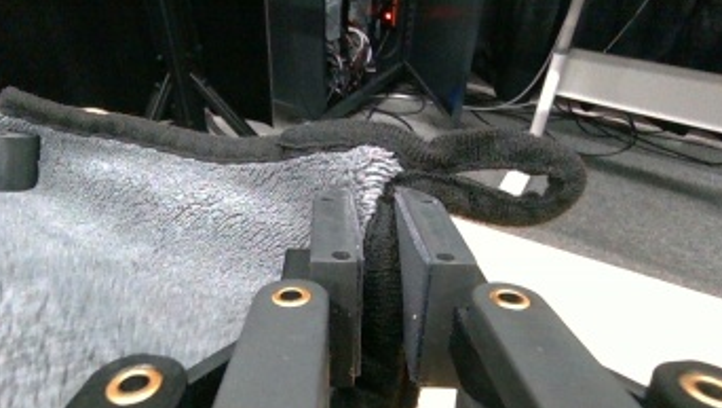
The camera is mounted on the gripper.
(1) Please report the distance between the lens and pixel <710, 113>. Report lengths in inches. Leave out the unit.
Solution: 50.4
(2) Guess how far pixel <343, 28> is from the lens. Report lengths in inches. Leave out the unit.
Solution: 66.3
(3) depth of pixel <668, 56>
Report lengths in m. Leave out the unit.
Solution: 1.560
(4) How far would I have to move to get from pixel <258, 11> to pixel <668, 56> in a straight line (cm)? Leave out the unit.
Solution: 132.6
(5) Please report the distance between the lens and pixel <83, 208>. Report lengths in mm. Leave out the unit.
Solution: 163
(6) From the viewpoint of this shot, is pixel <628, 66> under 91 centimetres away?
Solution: no
